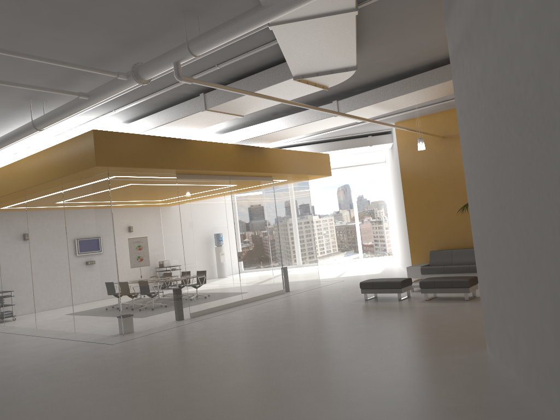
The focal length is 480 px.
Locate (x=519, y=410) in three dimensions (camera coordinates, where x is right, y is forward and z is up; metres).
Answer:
(1.99, 4.04, -1.68)

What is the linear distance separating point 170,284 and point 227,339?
291cm

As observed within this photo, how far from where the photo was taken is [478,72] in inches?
192

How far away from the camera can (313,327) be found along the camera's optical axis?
838 cm

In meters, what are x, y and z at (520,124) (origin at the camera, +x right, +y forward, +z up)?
(1.92, 3.86, 0.68)

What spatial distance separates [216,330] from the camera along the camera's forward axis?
29.9 ft

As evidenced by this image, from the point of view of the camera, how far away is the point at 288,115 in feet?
38.5

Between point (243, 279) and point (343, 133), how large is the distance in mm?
5565

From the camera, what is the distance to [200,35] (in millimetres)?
5758

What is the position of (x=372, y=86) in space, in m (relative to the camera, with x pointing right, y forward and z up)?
(1.93, 10.08, 2.56)

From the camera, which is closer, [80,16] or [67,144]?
[80,16]

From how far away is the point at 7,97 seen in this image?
327 inches

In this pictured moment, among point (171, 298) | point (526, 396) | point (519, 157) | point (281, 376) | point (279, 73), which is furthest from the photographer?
point (171, 298)

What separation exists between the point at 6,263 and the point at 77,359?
20.9ft

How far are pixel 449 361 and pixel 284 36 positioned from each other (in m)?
4.37

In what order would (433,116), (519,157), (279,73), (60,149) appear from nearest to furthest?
1. (519,157)
2. (279,73)
3. (60,149)
4. (433,116)

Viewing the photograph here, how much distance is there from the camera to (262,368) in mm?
6187

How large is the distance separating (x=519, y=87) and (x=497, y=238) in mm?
1682

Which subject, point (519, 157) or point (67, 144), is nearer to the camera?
point (519, 157)

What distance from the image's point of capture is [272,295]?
13134 mm

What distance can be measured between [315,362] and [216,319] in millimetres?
4541

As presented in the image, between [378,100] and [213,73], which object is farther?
[378,100]

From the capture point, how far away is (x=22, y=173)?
1092 cm
